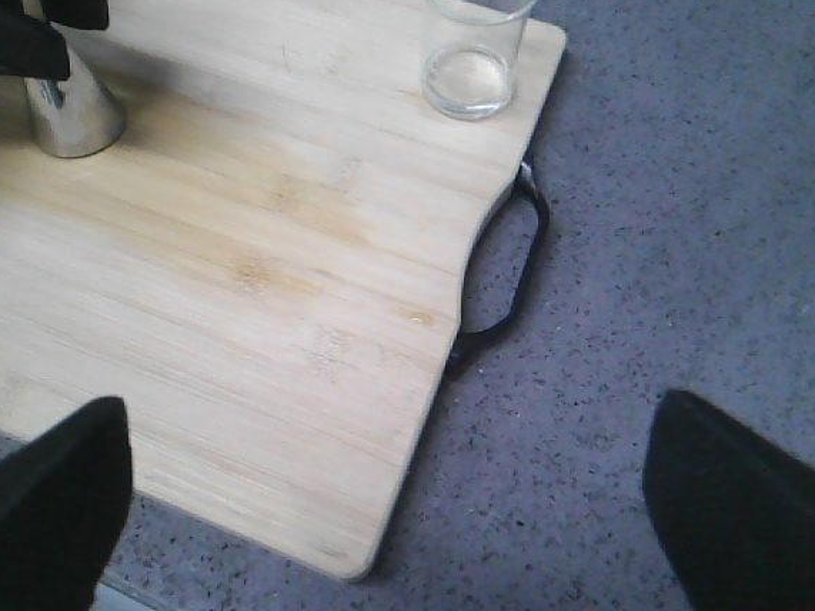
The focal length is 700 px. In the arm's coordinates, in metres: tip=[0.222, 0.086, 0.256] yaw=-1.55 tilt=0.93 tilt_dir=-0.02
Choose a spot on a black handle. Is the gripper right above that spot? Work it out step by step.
Black handle: pixel (470, 343)
Where the gripper would land: (387, 576)
Error right in the picture ≈ 0.034 m
Error up in the picture ≈ 0.080 m
Picture right, in the arm's axes = (cos(yaw), sin(yaw)) = (cos(-1.55), sin(-1.55)) = (0.021, -1.000)
Picture up, in the arm's axes = (-sin(yaw), cos(yaw)) = (1.000, 0.021)
Move = error right * picture right + error up * picture up = 0.034 * (0.021, -1.000) + 0.080 * (1.000, 0.021) = (0.081, -0.032) m
New position = tip + move = (0.222, 0.086) + (0.081, -0.032) = (0.303, 0.054) m
Length of the move = sqrt(0.081^2 + (-0.032)^2) = 0.087 m
Lined up (within 0.02 m)? 0.087 >= 0.02, so no
